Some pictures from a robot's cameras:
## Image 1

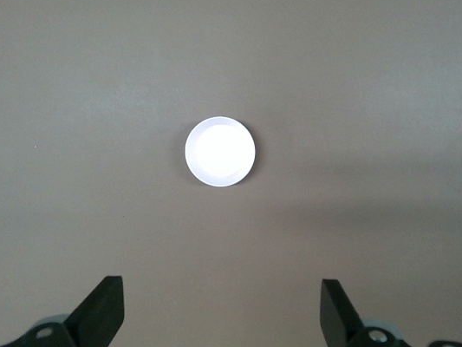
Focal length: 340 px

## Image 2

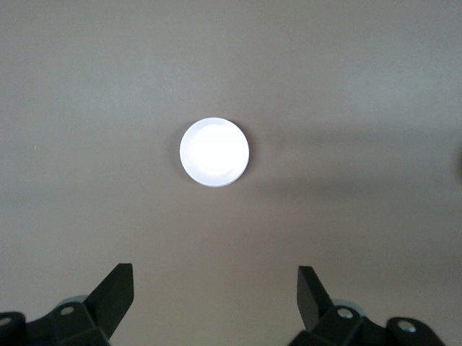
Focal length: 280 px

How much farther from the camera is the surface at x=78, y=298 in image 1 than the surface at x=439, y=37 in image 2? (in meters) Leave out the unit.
0.189
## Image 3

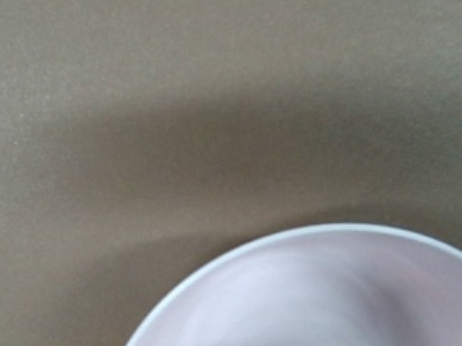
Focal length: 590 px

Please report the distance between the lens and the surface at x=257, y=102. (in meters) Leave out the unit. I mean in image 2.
0.505
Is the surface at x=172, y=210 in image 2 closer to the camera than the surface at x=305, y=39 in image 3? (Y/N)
N
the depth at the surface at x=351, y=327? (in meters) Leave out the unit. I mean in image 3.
0.180
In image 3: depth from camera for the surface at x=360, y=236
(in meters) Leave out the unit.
0.150
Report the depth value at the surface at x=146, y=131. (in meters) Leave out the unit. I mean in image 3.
0.183
